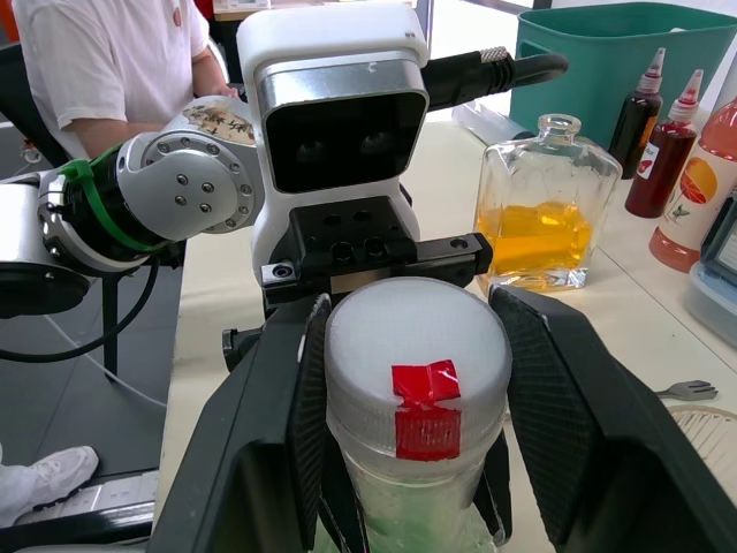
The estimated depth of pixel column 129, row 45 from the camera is 0.842 m.
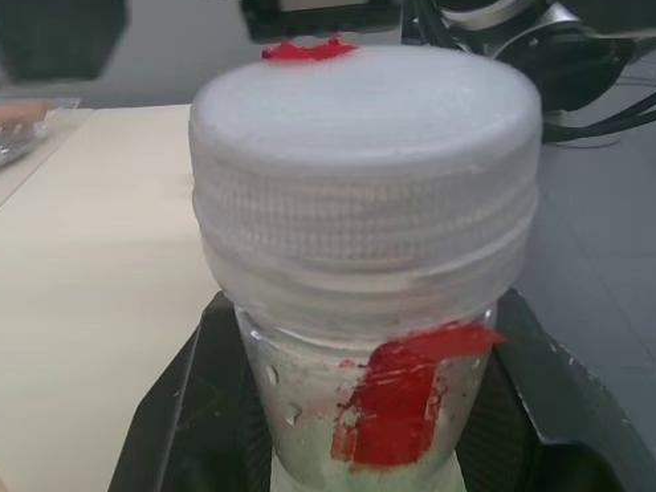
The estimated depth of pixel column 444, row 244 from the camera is 0.053 m.
